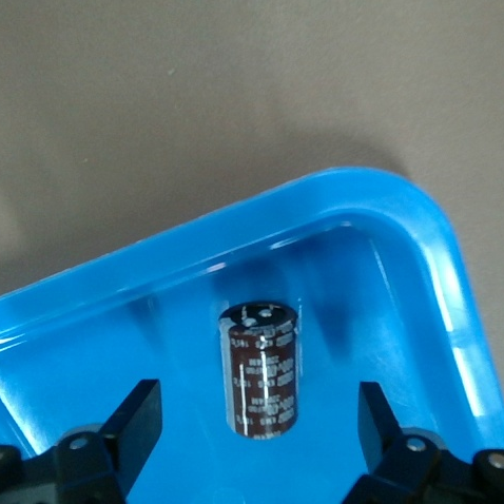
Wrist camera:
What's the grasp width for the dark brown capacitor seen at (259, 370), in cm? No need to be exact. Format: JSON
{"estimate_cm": 3}
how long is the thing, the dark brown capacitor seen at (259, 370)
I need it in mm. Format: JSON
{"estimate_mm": 52}
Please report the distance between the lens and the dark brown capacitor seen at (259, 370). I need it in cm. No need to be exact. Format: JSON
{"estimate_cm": 15}
